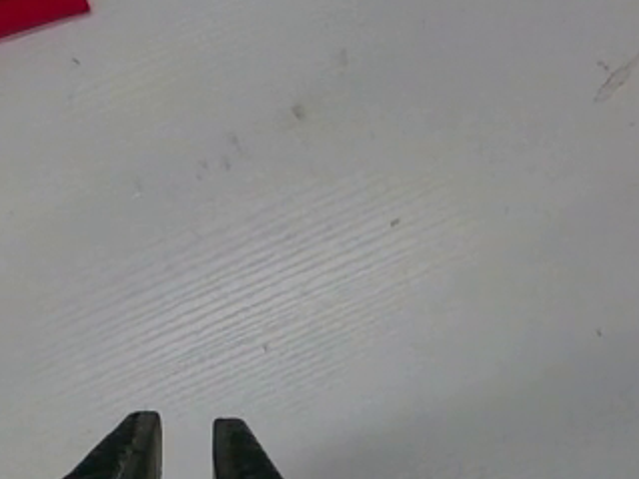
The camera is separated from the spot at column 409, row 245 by 33.5 centimetres.
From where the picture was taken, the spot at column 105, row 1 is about 35.4 centimetres away.
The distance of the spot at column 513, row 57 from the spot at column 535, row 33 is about 1.3 centimetres.
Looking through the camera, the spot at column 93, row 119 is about 34.5 centimetres away.
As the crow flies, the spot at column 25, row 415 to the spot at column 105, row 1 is 18.7 centimetres.
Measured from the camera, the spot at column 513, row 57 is 34.9 centimetres away.
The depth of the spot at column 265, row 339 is 32.8 centimetres.
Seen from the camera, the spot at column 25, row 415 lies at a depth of 32.2 centimetres.
